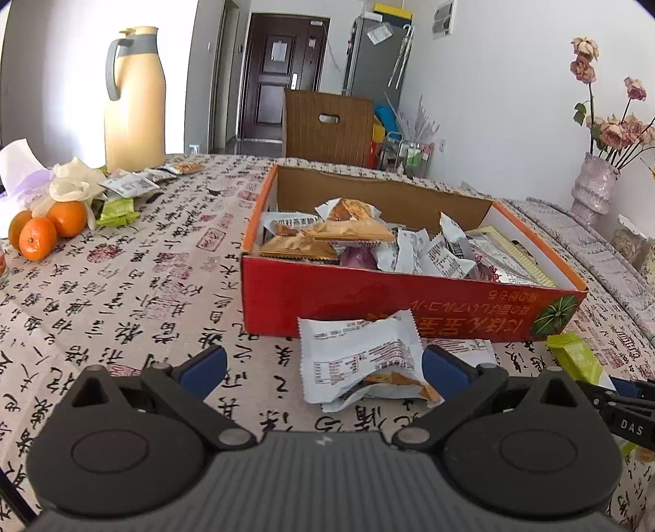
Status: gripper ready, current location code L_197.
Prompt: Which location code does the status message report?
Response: L_197

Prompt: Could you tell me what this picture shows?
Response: A dark robotic gripper faces a table with a red cardboard box of wrapped snacks, some orange fruit, a tall yellow jug and a vase of flowers, with a door in the background.

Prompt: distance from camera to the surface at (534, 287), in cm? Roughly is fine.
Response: 21 centimetres

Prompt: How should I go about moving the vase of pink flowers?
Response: Hold it firmly around its body and keep it upright so it doesn't tip or damage the blooms.

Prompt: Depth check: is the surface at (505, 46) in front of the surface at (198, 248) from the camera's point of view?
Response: Nope

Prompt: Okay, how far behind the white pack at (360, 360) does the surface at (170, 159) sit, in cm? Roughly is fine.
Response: 40 centimetres

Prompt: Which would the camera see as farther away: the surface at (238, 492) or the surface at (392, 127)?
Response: The surface at (392, 127)

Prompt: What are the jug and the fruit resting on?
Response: A table with a patterned, character-printed cloth

